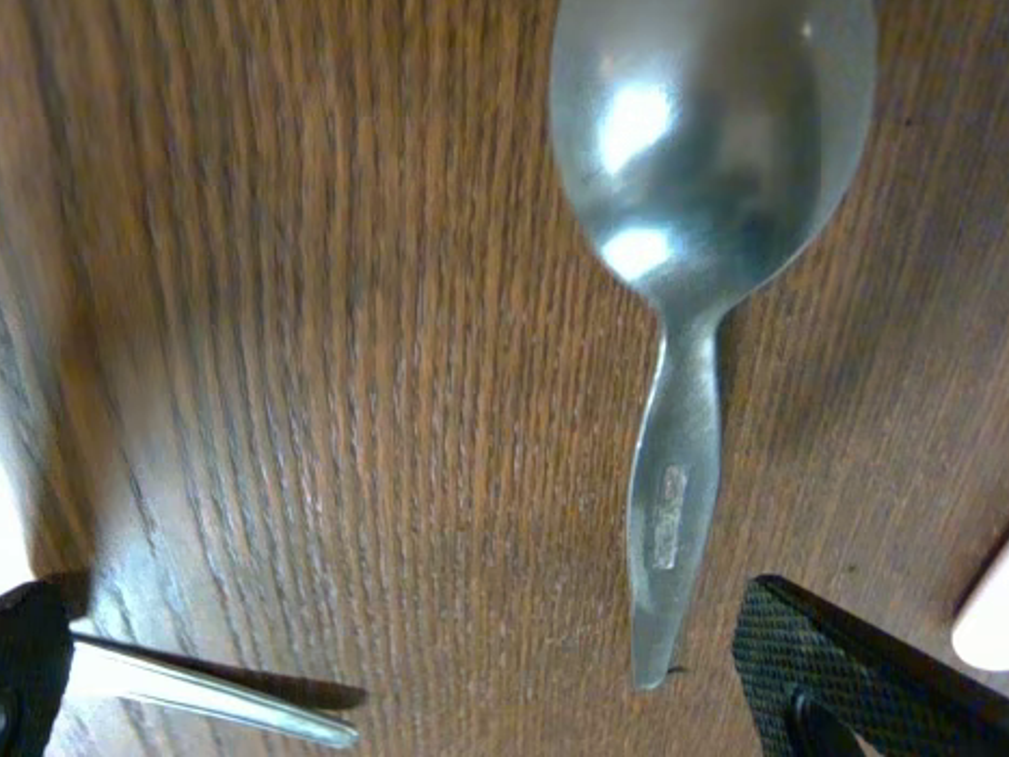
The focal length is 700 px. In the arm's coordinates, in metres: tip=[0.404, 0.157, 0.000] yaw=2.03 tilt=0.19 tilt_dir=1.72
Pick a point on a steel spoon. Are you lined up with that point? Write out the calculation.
Steel spoon: pixel (711, 68)
Where the gripper would land: (388, 562)
Error right in the image ~ 0.031 m
Error up in the image ~ 0.069 m
Image right, in the arm's axes = (cos(yaw), sin(yaw)) = (cos(2.03), sin(2.03)) = (-0.443, 0.896)
Image up, in the arm's axes = (-sin(yaw), cos(yaw)) = (-0.896, -0.443)
Move = error right * image right + error up * image up = 0.031 * (-0.443, 0.896) + 0.069 * (-0.896, -0.443) = (-0.076, -0.003) m
New position = tip + move = (0.404, 0.157) + (-0.076, -0.003) = (0.328, 0.154) m
Distance to move = sqrt((-0.076)**2 + (-0.003)**2) = 0.076 m
Lined up (within 0.02 m)? 0.076 >= 0.02, so no
